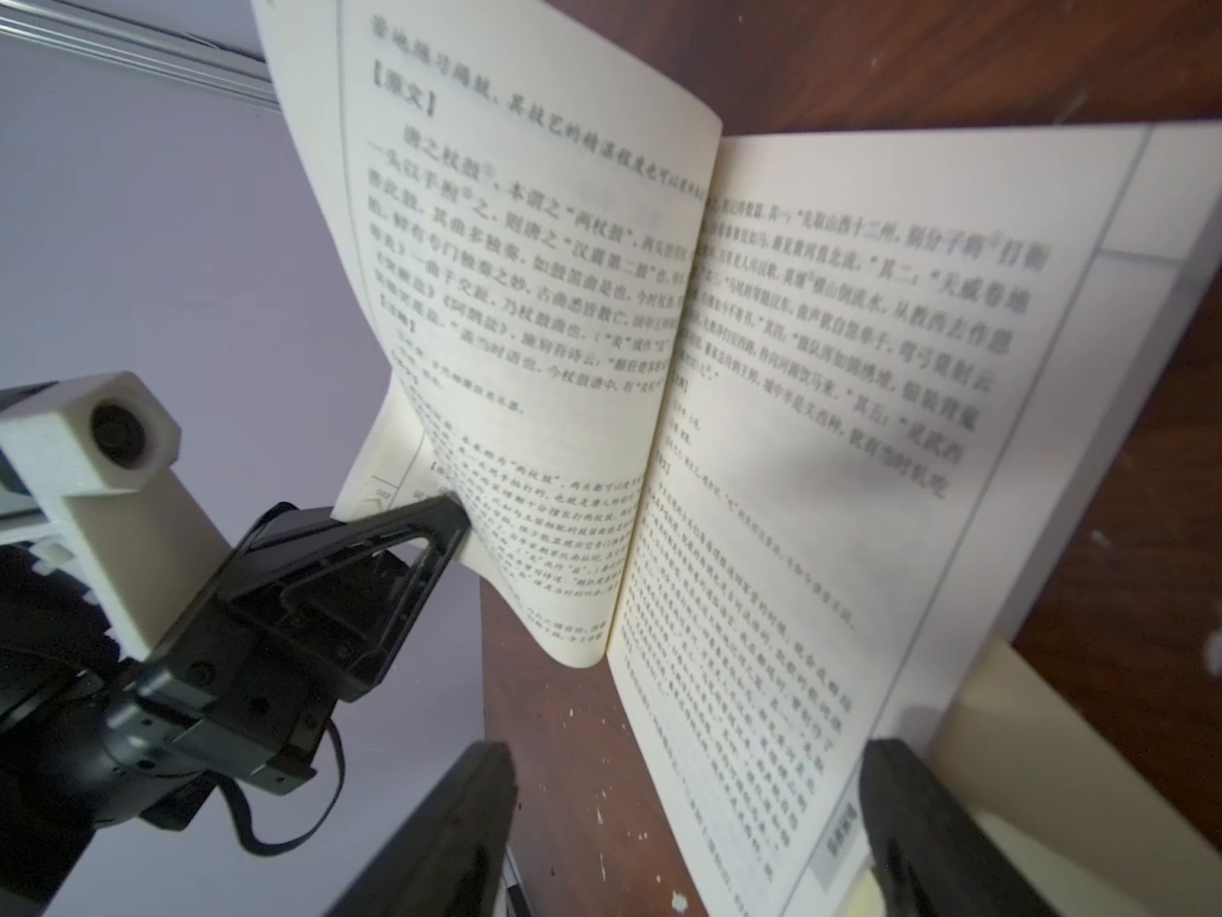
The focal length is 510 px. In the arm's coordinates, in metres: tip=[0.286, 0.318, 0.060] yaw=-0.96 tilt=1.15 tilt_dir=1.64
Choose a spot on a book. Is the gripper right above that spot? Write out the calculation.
Book: at (777, 374)
Spot straight below the gripper: (840, 706)
Offset right in the picture ≈ -0.014 m
Offset up in the picture ≈ 0.072 m
Picture right, in the arm's axes = (cos(yaw), sin(yaw)) = (cos(-0.96), sin(-0.96)) = (0.574, -0.819)
Picture up, in the arm's axes = (-sin(yaw), cos(yaw)) = (0.819, 0.574)
Move = offset right · picture right + offset up · picture up = -0.014 · (0.574, -0.819) + 0.072 · (0.819, 0.574) = (0.051, 0.053) m
Target = tip + move = (0.286, 0.318) + (0.051, 0.053) = (0.337, 0.371) m
Distance to move = √(0.051² + 0.053²) = 0.074 m
Lined up (within 0.02 m)? 0.074 ≥ 0.02, so no
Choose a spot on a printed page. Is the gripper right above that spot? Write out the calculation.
Printed page: at (512, 179)
Spot straight below the gripper: (840, 706)
Offset right in the picture ≈ -0.025 m
Offset up in the picture ≈ 0.107 m
Picture right, in the arm's axes = (cos(yaw), sin(yaw)) = (cos(-0.96), sin(-0.96)) = (0.574, -0.819)
Picture up, in the arm's axes = (-sin(yaw), cos(yaw)) = (0.819, 0.574)
Move = offset right · picture right + offset up · picture up = -0.025 · (0.574, -0.819) + 0.107 · (0.819, 0.574) = (0.073, 0.082) m
Target = tip + move = (0.286, 0.318) + (0.073, 0.082) = (0.359, 0.400) m
Distance to move = √(0.073² + 0.082²) = 0.110 m
Lined up (within 0.02 m)? 0.110 ≥ 0.02, so no
